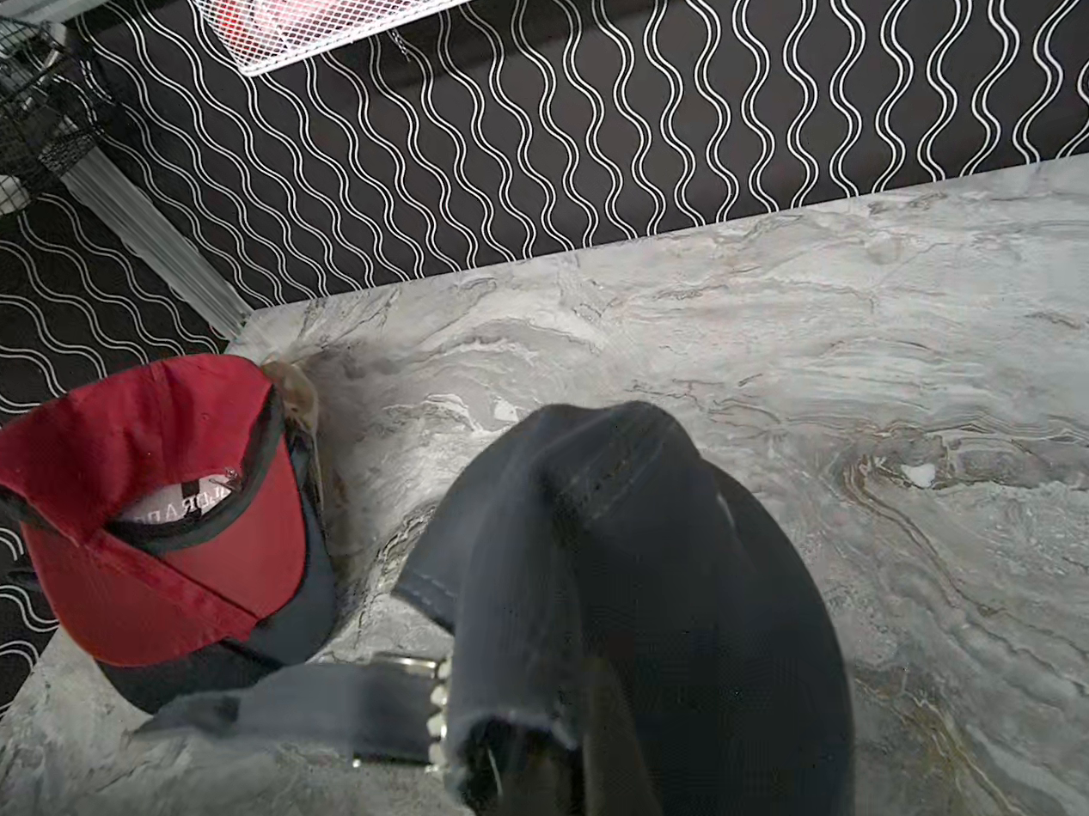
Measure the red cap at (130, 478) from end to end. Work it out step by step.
Real size ≈ 21.5 cm
Edge pixels: (102, 380), (181, 654)
Size in pixels = sqrt((181 - 102)^2 + (654 - 380)^2) = 285 px
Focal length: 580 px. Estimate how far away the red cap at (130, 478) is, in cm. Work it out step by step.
Depth = focal length * real size / size in pixels = 580 * 21.5 / 285 = 43.8 cm
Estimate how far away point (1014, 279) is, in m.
0.498
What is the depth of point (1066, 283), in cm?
48.0
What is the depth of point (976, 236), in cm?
54.0
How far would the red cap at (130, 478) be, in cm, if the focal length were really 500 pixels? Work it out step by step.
Depth = focal length * real size / size in pixels = 500 * 21.5 / 285 = 37.7 cm
